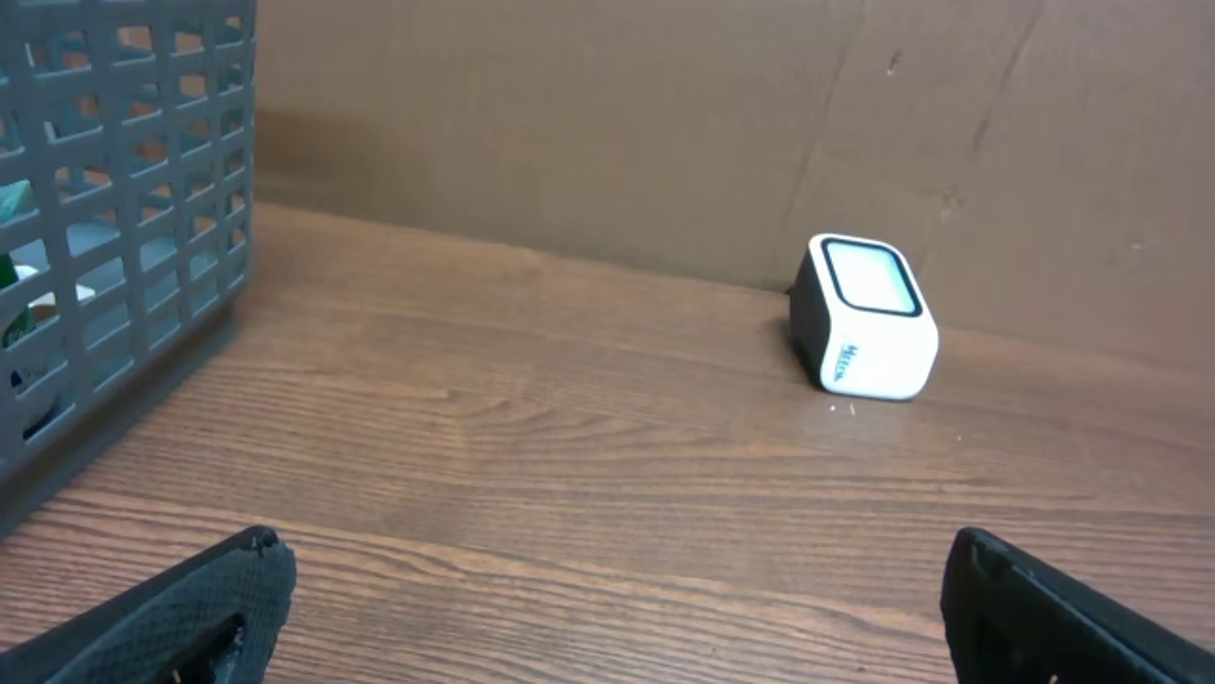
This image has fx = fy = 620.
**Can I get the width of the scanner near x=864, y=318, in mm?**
114 mm.

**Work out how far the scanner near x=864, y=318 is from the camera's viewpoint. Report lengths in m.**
0.461 m.

